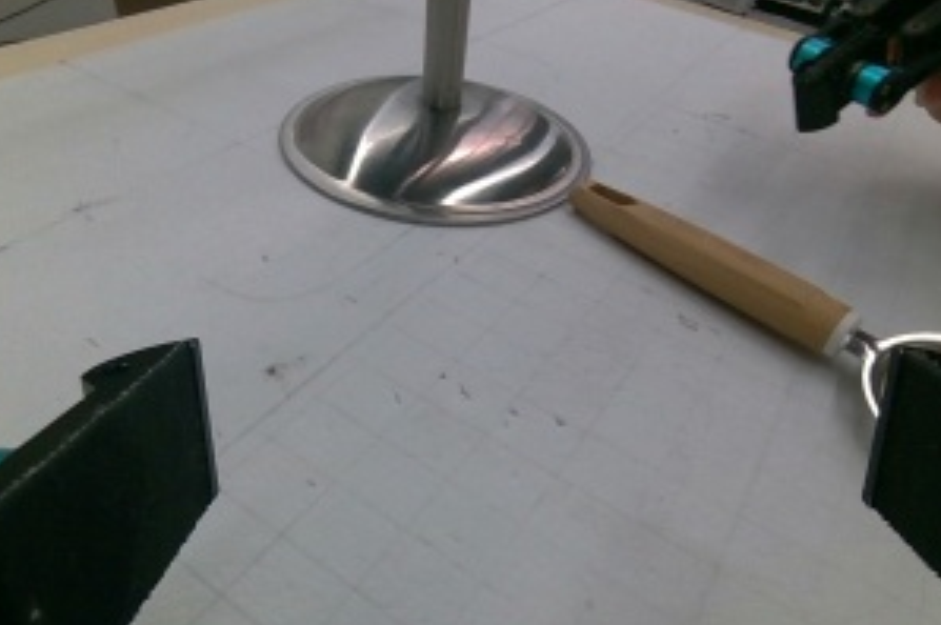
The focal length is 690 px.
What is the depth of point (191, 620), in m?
0.15
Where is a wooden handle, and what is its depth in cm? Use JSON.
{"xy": [715, 263], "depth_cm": 25.8}
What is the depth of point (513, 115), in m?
0.35
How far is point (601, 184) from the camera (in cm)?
30.0
